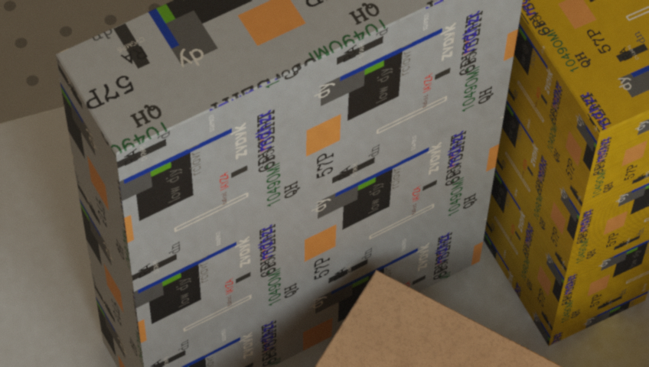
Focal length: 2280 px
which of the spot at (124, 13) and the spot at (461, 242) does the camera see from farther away The spot at (124, 13).
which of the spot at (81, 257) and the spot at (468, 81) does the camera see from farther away The spot at (81, 257).
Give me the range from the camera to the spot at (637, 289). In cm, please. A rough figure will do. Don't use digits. One hundred twenty-four centimetres.
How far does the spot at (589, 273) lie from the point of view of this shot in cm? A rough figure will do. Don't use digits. One hundred eighteen centimetres.
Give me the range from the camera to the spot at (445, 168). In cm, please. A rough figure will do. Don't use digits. One hundred fourteen centimetres.
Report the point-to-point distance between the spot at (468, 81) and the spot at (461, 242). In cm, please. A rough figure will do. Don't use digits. Eighteen centimetres.
